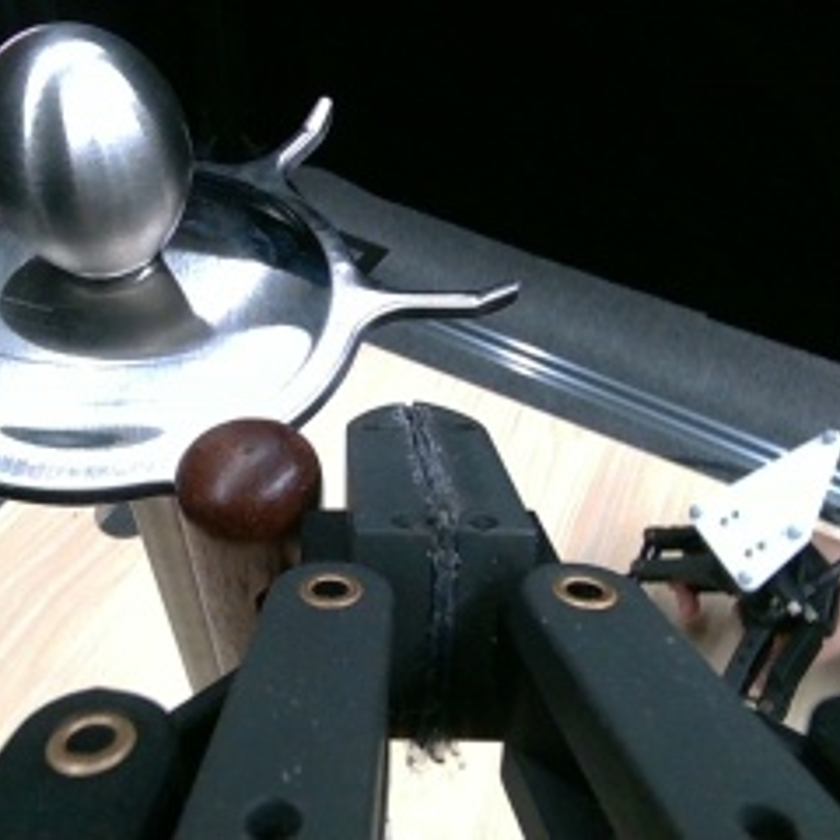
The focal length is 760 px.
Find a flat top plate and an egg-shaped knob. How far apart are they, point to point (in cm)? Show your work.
Flat top plate: pixel (75, 351), depth ≈ 11.6 cm
Egg-shaped knob: pixel (78, 145), depth ≈ 10.2 cm
Offset across the image ≈ 2.7 cm
Depth offset = 11.6 - 10.2 = 1.4 cm
Distance = sqrt(offset across the image^2 + depth offset^2) = sqrt(2.7^2 + 1.4^2) = 3.0 cm
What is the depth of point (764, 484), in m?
0.392
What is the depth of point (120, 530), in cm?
55.7
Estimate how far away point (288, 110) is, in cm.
170.1
